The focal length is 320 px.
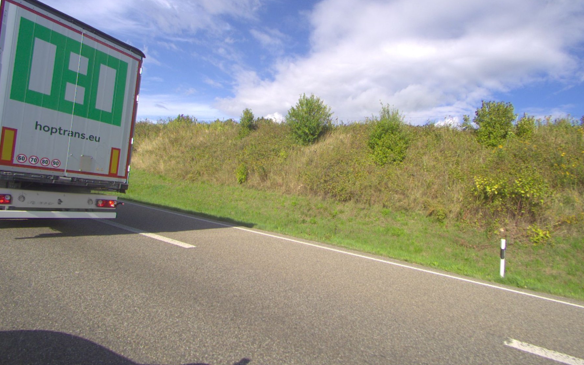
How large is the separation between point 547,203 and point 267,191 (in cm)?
1296

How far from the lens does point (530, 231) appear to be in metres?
11.8

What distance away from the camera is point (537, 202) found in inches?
491

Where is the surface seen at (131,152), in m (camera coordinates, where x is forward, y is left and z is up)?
(7.18, 3.54, 0.64)

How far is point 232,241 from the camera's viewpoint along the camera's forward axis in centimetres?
838

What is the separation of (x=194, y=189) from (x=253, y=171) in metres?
4.04

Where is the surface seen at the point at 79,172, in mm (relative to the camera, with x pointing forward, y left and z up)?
(6286, 4114, 182)

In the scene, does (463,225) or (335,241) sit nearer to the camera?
(335,241)

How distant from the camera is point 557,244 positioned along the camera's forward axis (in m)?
11.2

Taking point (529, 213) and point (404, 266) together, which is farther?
point (529, 213)

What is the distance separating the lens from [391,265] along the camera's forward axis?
803 centimetres

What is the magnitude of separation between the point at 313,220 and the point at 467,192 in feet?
22.0

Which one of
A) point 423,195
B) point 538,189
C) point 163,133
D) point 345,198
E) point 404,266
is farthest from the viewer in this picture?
point 163,133

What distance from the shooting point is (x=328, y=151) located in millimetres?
20737

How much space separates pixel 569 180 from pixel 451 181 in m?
4.42

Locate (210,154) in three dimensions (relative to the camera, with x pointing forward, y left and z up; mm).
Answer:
(24591, 6222, 2058)

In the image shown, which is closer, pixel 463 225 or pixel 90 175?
pixel 90 175

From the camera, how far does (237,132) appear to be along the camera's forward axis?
28379 millimetres

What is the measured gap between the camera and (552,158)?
48.4 ft

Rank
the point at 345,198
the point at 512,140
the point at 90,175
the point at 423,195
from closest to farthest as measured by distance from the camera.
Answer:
the point at 90,175 < the point at 423,195 < the point at 345,198 < the point at 512,140

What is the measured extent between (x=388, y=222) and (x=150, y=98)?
1065 cm

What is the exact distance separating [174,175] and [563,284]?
851 inches

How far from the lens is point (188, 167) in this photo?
23.4 metres
